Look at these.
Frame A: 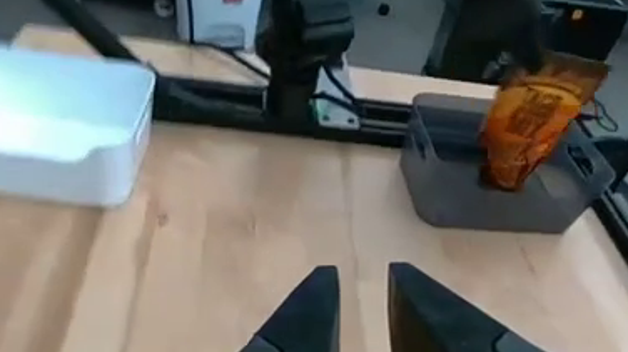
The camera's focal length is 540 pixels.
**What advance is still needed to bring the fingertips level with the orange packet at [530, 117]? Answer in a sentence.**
The orange packet at [530, 117] is 35.6 cm ahead.

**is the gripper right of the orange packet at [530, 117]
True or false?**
False.

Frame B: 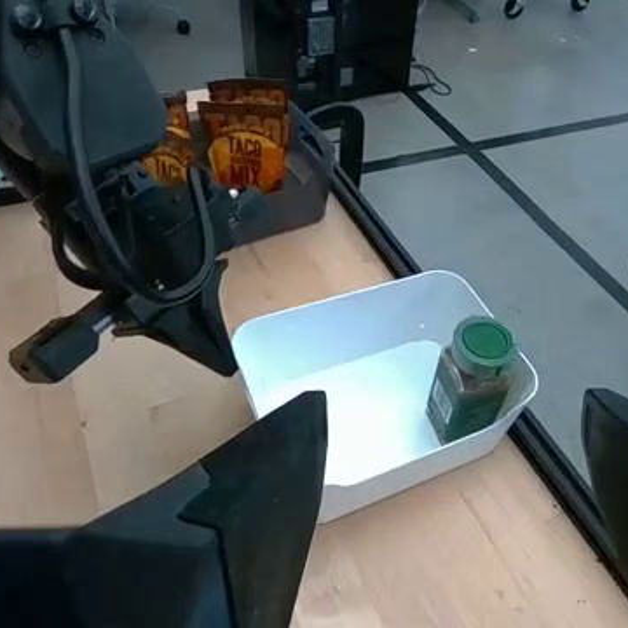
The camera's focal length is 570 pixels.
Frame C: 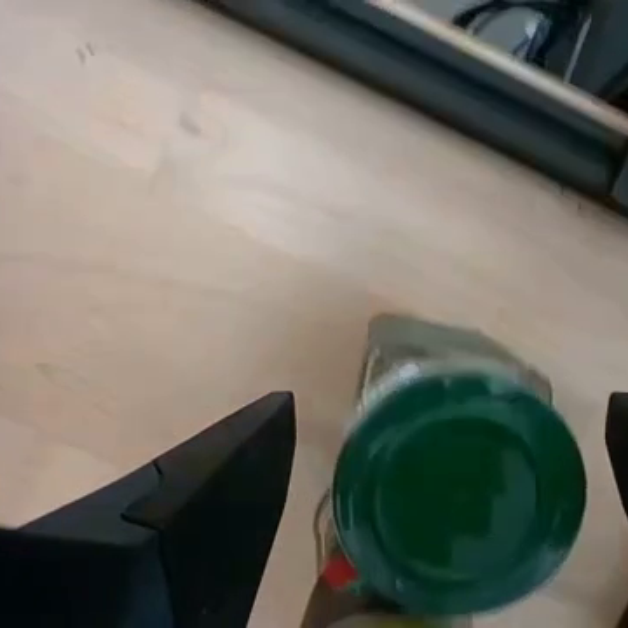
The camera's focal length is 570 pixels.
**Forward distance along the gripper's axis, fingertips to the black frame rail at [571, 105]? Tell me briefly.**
Approx. 9.9 cm.

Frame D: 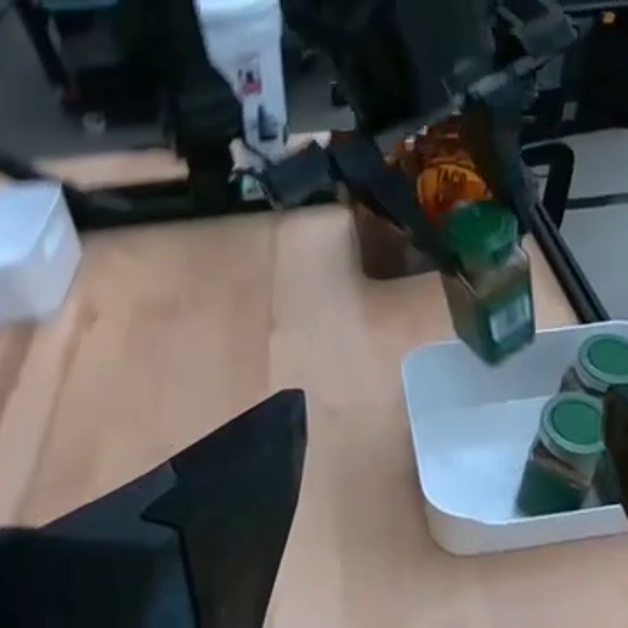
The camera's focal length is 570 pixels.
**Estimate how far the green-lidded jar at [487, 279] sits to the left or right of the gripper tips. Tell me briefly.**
3.9 cm right.

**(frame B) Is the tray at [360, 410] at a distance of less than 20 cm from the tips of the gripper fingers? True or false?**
False.

